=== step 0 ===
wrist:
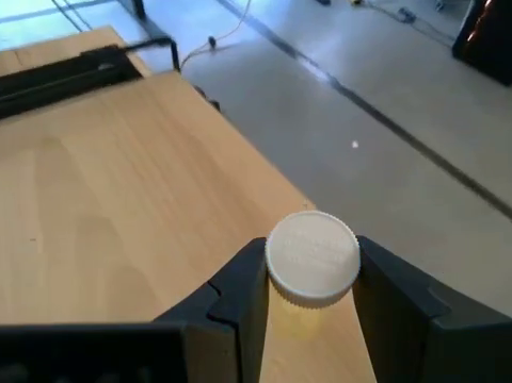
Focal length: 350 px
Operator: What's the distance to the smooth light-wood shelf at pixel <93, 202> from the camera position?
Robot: 0.240 metres
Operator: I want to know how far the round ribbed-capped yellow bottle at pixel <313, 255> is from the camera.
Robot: 0.092 metres
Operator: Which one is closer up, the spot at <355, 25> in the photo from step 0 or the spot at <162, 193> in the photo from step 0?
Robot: the spot at <162, 193> in the photo from step 0
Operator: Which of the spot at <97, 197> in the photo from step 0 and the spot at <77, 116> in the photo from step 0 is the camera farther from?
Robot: the spot at <77, 116> in the photo from step 0
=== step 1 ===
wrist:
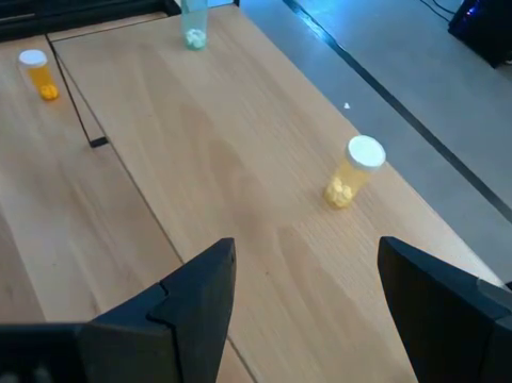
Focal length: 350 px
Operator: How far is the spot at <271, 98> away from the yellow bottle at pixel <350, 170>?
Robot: 0.135 metres
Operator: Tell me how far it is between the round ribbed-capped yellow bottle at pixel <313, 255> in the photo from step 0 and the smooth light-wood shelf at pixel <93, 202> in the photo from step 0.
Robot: 0.194 metres
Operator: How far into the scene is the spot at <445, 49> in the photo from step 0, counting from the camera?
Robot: 2.388 metres
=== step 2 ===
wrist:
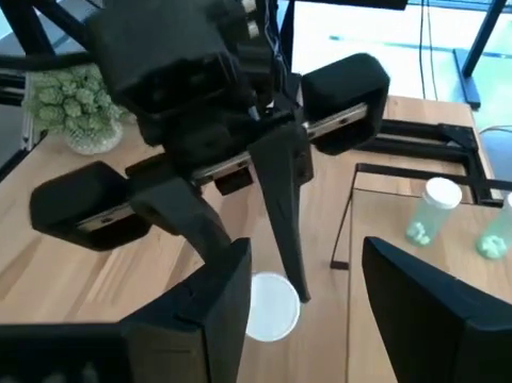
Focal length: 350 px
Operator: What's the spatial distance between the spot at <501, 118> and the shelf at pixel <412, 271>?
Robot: 2.499 metres
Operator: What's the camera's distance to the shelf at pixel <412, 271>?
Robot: 0.077 metres
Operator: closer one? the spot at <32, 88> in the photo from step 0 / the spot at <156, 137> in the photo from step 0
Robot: the spot at <156, 137> in the photo from step 0
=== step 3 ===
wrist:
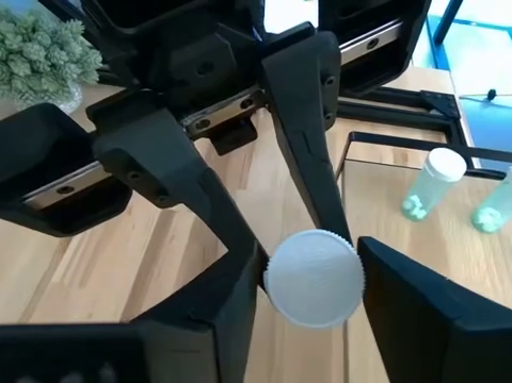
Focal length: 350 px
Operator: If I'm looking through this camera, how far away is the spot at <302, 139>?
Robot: 0.125 metres
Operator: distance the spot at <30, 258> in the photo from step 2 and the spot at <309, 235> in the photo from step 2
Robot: 0.370 metres
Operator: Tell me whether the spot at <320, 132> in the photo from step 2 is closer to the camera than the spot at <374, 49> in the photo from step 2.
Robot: yes
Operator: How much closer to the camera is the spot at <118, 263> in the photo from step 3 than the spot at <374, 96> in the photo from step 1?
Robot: 1.494 metres
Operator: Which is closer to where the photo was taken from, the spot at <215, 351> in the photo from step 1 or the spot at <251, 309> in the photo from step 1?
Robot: the spot at <215, 351> in the photo from step 1
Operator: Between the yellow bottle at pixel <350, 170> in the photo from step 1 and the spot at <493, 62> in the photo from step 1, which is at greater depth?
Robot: the spot at <493, 62> in the photo from step 1
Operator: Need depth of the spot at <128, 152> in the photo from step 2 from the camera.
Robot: 0.596 metres
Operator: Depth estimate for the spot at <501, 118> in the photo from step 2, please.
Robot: 2.028 metres
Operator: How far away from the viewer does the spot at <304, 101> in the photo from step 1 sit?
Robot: 0.341 metres
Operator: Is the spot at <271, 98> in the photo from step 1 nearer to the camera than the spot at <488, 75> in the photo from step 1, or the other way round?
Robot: the spot at <271, 98> in the photo from step 1
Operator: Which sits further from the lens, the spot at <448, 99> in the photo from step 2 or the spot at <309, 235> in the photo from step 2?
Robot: the spot at <448, 99> in the photo from step 2
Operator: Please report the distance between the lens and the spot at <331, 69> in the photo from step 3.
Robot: 0.132 metres
